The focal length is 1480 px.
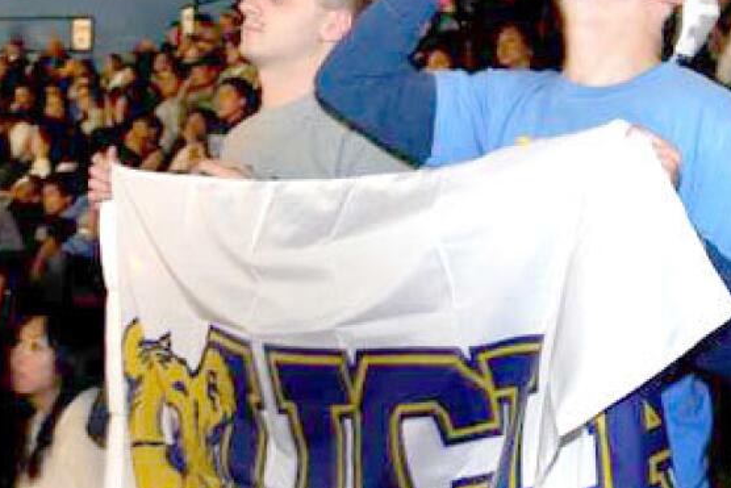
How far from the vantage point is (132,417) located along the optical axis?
2.36 metres

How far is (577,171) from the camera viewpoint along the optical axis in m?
1.96

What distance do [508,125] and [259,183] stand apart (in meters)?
0.42

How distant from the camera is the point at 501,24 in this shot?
840cm

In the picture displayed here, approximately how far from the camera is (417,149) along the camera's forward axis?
2.42m

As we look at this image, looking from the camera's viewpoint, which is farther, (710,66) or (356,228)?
(710,66)

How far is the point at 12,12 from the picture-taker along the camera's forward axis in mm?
16575

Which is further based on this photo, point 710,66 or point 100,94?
point 100,94

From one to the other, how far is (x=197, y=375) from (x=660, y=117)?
79 cm

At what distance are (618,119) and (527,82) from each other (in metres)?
0.24

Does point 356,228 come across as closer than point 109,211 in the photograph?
Yes

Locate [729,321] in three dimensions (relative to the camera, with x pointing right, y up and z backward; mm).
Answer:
(474, -101, -1960)

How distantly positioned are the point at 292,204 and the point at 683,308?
2.00 feet

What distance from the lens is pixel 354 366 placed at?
205cm

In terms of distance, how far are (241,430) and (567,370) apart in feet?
1.66

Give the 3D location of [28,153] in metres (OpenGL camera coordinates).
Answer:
(-2.72, 0.73, -11.88)

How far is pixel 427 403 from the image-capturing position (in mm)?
1991

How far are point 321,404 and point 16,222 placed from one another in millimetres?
7128

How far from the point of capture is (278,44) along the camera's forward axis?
9.08 feet

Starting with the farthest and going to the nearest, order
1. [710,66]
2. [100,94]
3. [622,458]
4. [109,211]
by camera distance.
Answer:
[100,94] > [710,66] > [109,211] > [622,458]

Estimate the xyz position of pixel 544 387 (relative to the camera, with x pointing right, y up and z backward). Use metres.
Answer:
(0.24, -0.19, -1.96)

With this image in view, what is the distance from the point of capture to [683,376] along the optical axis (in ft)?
6.96

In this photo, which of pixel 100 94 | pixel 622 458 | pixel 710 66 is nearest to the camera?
pixel 622 458
